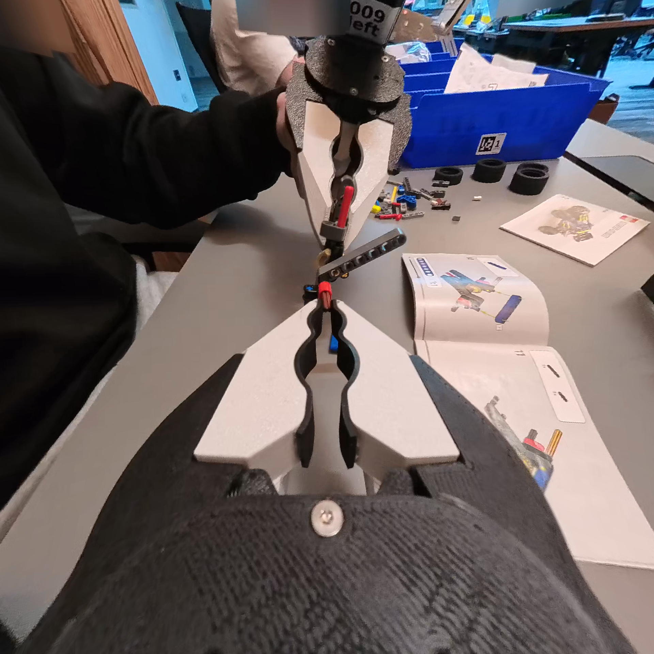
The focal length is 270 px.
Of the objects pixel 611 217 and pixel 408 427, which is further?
pixel 611 217

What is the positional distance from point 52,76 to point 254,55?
0.888m

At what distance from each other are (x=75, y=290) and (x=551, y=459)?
40.4 centimetres

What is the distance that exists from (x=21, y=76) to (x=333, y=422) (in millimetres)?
412

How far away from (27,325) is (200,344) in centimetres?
13.3

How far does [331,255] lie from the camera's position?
177mm

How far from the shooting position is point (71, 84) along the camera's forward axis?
0.900 feet

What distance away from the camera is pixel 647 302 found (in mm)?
245

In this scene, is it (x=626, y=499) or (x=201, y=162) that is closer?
(x=626, y=499)

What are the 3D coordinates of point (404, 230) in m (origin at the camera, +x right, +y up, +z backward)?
(0.100, 0.124, -0.352)

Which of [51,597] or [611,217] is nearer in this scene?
[51,597]

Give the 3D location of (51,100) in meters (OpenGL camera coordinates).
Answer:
(-0.267, 0.219, -0.266)

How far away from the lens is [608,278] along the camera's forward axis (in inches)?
10.63

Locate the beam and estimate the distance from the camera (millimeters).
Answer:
(368, 254), 158 millimeters

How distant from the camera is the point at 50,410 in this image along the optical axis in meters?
0.233

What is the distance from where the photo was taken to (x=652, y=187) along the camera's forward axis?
393 mm

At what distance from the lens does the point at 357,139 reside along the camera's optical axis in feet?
0.623

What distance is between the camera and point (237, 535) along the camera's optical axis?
0.047 metres
